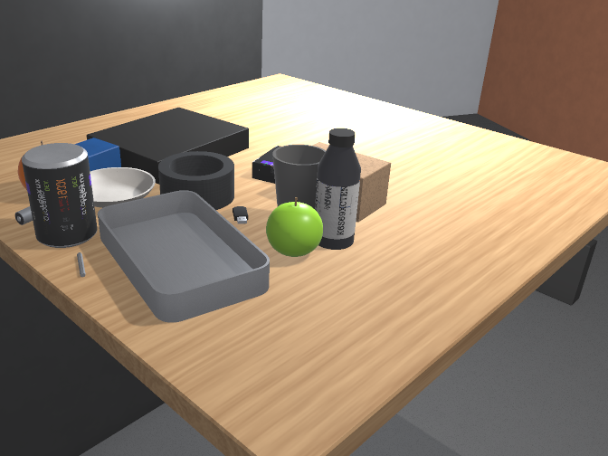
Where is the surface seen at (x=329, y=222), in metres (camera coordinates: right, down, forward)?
(0.031, -0.007, 0.731)

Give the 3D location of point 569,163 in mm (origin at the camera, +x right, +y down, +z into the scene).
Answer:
(441, -108, 1038)

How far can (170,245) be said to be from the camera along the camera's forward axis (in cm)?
73.1

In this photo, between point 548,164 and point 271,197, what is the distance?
0.482 m

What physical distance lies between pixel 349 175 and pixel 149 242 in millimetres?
256

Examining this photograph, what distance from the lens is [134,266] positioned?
63.5 cm

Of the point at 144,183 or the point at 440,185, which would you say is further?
the point at 440,185

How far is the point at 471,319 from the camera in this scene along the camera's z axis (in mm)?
636

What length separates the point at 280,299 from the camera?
64.8 centimetres

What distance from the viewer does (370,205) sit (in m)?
0.827

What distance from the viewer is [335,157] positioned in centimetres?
70.1

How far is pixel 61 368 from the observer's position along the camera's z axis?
1399mm

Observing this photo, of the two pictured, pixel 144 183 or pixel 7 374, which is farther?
pixel 7 374

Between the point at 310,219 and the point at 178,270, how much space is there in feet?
0.531

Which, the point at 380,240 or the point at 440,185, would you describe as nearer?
the point at 380,240

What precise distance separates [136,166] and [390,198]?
0.383 m

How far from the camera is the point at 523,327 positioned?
2.144 metres

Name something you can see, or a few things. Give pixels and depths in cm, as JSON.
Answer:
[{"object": "can", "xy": [60, 194], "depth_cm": 68.2}, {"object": "box", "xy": [172, 137], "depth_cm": 96.2}, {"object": "plug", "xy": [240, 214], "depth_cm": 80.1}]
